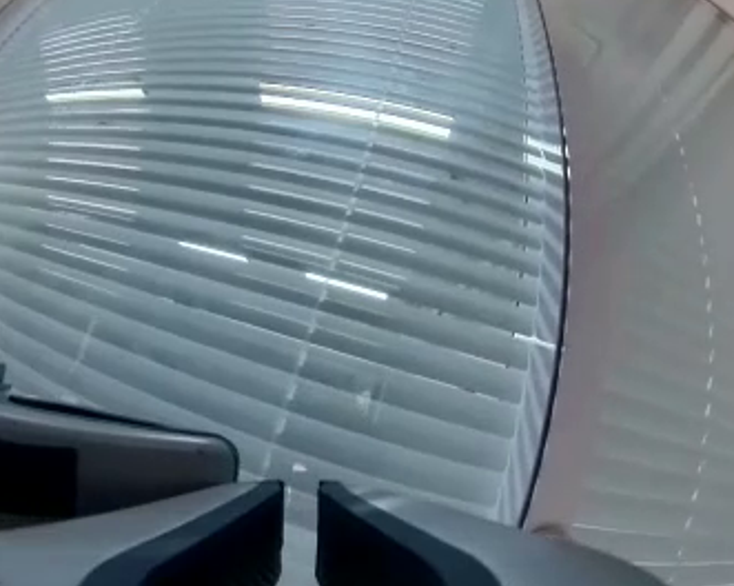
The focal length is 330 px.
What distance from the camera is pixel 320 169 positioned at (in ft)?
0.84

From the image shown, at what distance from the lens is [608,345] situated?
22.7 cm

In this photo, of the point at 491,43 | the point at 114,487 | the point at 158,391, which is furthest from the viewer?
the point at 491,43

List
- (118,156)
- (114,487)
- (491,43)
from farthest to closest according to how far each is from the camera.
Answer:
(491,43), (118,156), (114,487)

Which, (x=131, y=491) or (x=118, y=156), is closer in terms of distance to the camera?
(x=131, y=491)

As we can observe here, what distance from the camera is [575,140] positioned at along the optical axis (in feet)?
0.94

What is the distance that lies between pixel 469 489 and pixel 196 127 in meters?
0.36

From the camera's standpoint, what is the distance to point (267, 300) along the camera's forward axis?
22.0 cm

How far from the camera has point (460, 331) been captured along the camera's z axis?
0.737 feet

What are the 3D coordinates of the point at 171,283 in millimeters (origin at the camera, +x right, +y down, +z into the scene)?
(-142, -9, 218)

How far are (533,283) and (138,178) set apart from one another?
0.33 meters

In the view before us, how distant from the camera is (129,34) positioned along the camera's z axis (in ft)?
1.05

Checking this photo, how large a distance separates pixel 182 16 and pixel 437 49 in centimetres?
32.3

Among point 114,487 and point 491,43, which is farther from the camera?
point 491,43

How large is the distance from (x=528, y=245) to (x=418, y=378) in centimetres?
13.2

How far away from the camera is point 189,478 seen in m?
0.08

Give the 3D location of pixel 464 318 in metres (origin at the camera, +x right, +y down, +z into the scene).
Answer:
(0.066, 0.017, 0.228)

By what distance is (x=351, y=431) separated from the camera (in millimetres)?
198

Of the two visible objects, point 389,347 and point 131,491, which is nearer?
point 131,491

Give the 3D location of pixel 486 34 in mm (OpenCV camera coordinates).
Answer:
(147, -293, 337)

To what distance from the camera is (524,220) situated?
255mm

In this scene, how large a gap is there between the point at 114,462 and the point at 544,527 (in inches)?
9.56

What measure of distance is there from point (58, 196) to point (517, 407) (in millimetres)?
430
